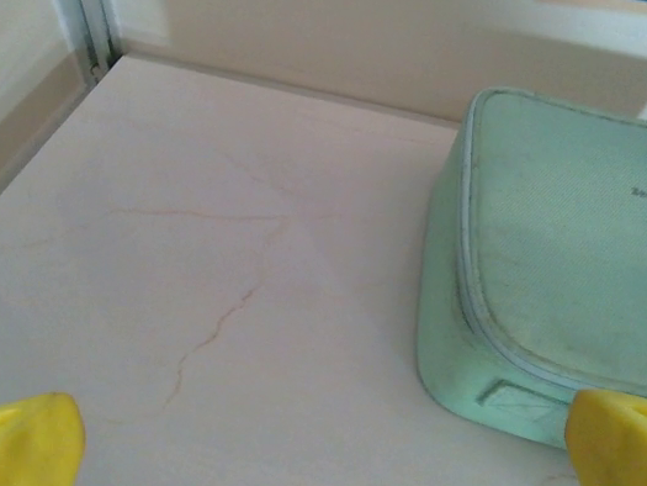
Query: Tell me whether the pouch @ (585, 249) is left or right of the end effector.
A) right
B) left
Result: A
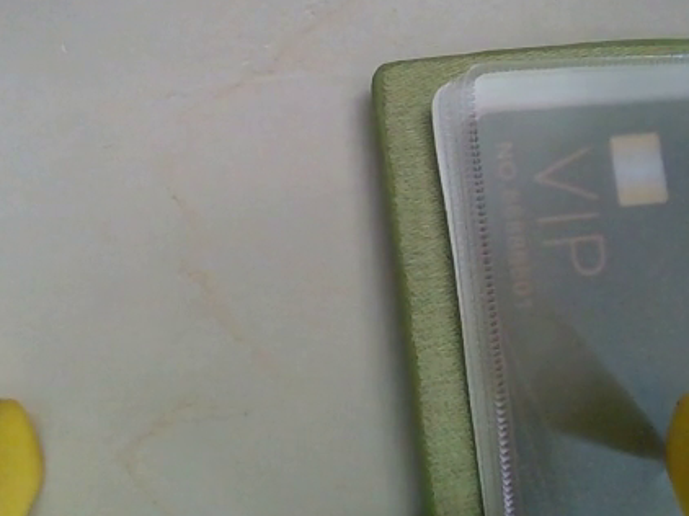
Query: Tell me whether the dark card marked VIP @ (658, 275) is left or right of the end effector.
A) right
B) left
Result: A
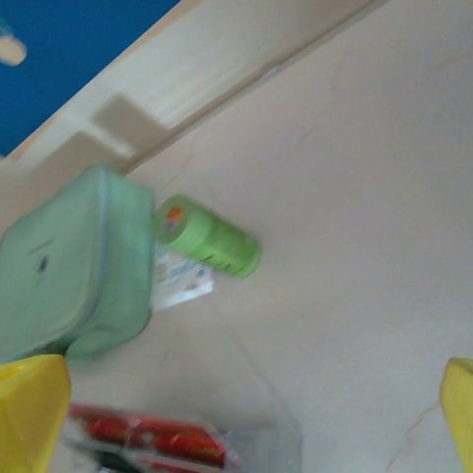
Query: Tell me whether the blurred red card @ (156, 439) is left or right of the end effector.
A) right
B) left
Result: B
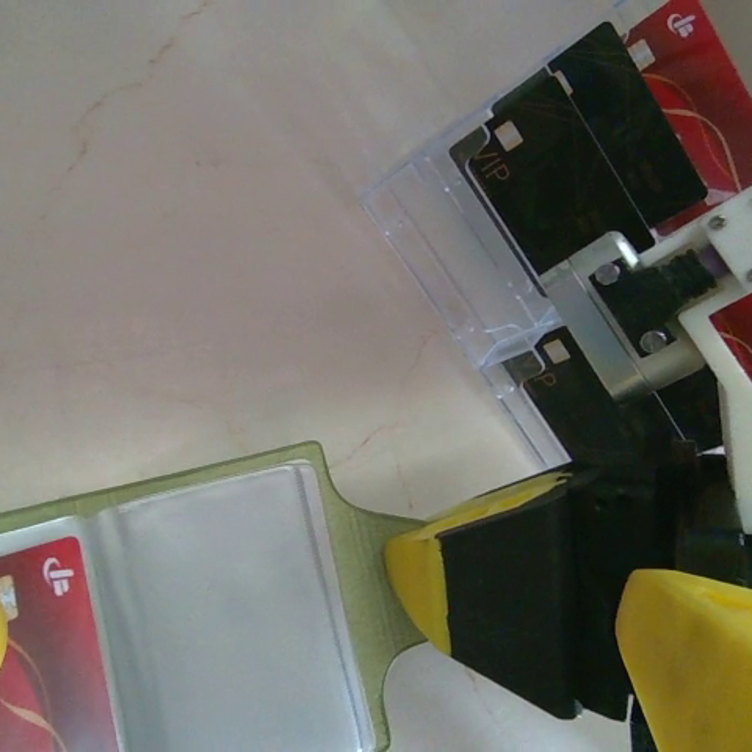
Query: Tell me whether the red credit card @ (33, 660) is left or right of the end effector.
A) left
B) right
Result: A
